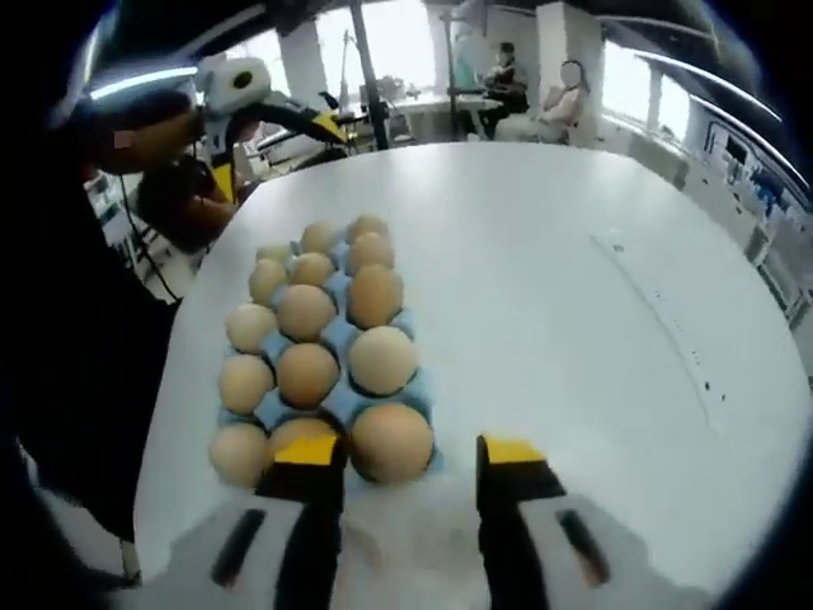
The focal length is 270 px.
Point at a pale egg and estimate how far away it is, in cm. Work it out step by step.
Location: (382, 356)
Edge pixels: (358, 385), (407, 335)
Size in the image = √((407 − 358)² + (385 − 335)²) = 70 px
True size ≈ 3.9 cm
Depth = focal length × true size / size in the image = 270 × 3.9 / 70 = 15.0 cm
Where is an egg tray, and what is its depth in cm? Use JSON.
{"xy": [346, 400], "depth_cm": 13.8}
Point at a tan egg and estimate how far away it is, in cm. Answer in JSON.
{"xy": [306, 365], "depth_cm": 13.9}
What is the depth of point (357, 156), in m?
0.566
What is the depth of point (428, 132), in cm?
205.9
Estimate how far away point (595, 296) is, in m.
0.208
